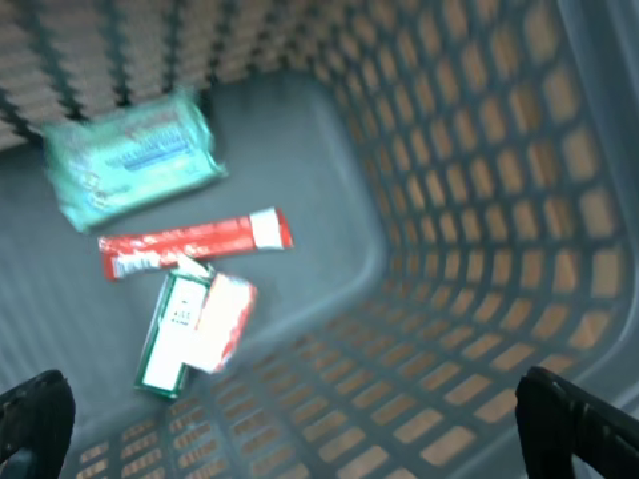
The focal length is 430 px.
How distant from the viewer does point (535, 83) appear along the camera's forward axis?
0.242m

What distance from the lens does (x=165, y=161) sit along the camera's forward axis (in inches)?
12.70

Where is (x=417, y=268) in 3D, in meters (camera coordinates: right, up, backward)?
(0.085, -0.025, -0.383)

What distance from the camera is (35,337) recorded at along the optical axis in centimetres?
31.5

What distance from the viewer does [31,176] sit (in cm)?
31.5

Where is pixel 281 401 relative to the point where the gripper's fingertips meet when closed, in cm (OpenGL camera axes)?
(-2.0, -7.5, -19.5)

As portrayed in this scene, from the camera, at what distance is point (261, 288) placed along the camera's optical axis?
382 millimetres

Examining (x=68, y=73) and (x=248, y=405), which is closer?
(x=68, y=73)

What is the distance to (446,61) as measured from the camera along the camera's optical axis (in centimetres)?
28.5

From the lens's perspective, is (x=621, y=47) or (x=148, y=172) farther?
(x=148, y=172)

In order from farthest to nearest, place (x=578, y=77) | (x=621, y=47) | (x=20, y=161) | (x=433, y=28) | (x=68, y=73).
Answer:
(x=20, y=161) → (x=433, y=28) → (x=68, y=73) → (x=578, y=77) → (x=621, y=47)

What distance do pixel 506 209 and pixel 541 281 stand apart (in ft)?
0.168

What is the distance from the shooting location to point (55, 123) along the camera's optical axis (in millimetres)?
293

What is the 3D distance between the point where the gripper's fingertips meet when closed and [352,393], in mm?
191

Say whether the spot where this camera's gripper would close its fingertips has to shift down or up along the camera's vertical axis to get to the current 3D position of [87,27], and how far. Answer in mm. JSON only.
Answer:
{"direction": "up", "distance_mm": 144}

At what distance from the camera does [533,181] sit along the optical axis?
26.9 cm

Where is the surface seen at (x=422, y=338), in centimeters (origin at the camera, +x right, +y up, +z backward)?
(7.2, -6.9, -30.5)

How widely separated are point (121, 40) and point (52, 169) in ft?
0.444

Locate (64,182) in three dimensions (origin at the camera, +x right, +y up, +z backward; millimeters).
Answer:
(-186, 41, -305)

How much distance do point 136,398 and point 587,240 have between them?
1.116ft

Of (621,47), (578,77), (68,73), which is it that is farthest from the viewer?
(68,73)

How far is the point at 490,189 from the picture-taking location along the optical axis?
29.9cm

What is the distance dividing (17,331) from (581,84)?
39.8cm

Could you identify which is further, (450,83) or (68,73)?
(450,83)

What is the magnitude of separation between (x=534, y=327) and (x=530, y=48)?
6.29 inches

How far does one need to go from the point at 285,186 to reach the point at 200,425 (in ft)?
0.679

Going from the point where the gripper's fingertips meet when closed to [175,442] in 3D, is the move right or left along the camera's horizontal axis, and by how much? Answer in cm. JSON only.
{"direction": "left", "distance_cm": 9.2}
